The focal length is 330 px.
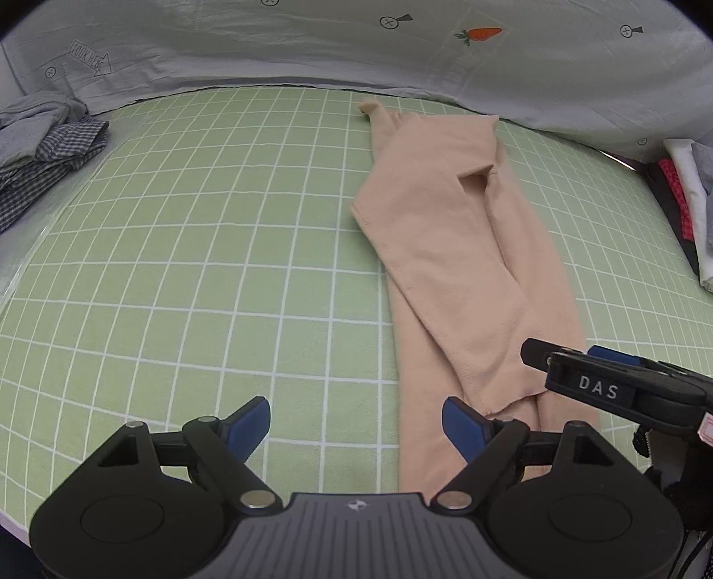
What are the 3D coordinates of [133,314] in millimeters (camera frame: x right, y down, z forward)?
(-186, -9, 235)

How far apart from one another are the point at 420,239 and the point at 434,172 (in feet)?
0.26

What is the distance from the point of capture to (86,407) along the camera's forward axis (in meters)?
0.20

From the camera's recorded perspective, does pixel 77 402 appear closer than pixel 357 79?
Yes

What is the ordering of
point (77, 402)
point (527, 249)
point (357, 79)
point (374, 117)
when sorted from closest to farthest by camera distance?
1. point (77, 402)
2. point (527, 249)
3. point (374, 117)
4. point (357, 79)

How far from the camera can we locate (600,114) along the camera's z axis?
1.259 feet

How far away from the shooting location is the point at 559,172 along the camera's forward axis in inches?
15.84

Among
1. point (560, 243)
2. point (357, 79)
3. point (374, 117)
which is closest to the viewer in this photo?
point (560, 243)

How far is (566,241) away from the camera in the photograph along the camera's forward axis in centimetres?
32.8

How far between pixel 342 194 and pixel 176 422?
25.2 cm

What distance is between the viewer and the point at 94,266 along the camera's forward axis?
9.89 inches

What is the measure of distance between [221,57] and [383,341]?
0.54 metres

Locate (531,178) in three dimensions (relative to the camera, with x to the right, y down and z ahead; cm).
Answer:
(24.0, -20.0, 37.6)

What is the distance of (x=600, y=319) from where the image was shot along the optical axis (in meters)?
0.28

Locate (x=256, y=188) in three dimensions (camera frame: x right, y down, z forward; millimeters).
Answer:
(-99, -139, 308)

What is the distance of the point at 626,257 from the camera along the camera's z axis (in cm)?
33.8

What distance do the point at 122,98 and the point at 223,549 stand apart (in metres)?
0.72

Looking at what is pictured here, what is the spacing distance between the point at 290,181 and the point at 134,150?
252 mm

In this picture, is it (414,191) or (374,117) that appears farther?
(374,117)

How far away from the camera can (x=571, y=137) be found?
454 mm

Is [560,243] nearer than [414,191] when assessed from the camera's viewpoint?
No

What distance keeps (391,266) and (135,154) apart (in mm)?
377

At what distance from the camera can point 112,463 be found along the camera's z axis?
69 mm
